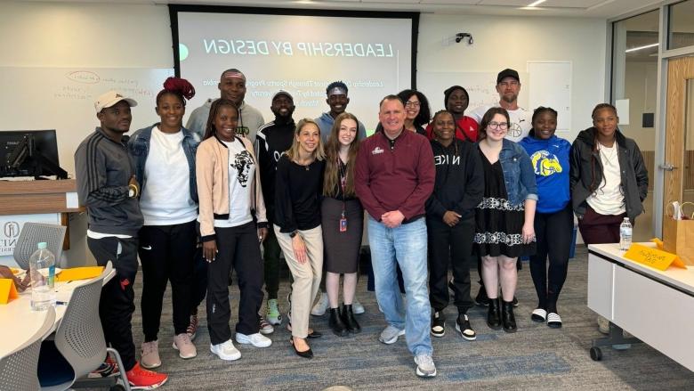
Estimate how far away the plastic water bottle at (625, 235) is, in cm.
300.4
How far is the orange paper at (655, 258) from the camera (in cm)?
266.0
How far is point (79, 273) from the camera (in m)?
2.525
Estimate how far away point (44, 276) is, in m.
2.279
